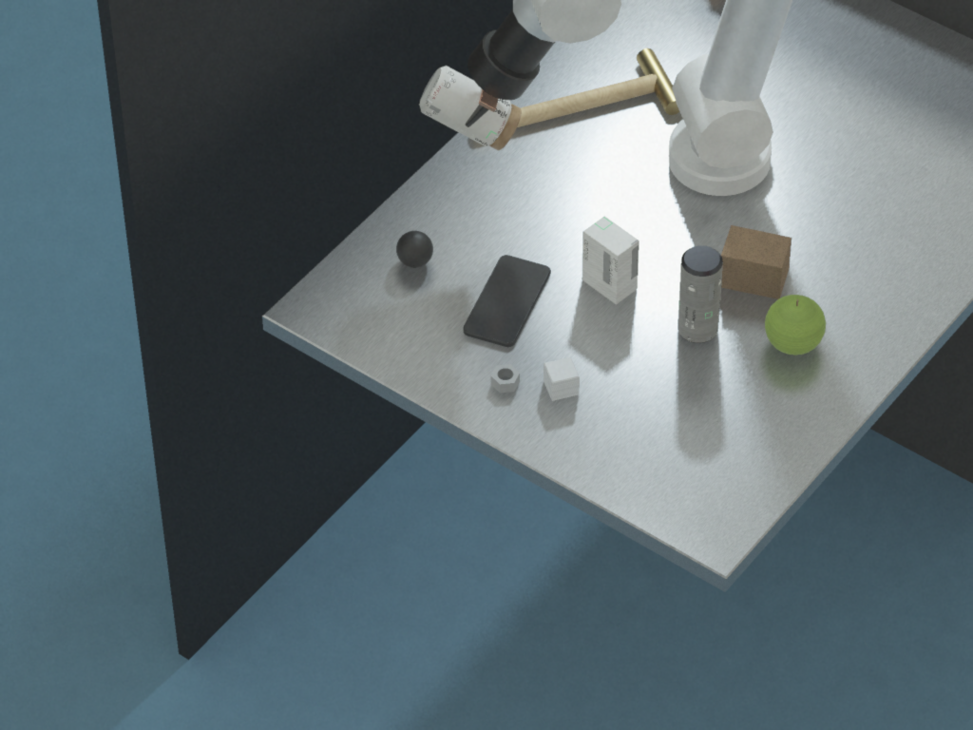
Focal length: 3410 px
(1) How far does the jar at 459,105 lie from the point of view of this shot (feet)?
Solution: 14.3 feet
(2) Tell me the distance from the camera to the ball at 414,249. (in feet)
Solution: 14.6 feet
(3) dist the box at 610,259 to the ball at 414,249 (feet)?
Solution: 0.9 feet
(4) What's the camera depth reading for the box at 610,259 (feet)?
Solution: 14.4 feet
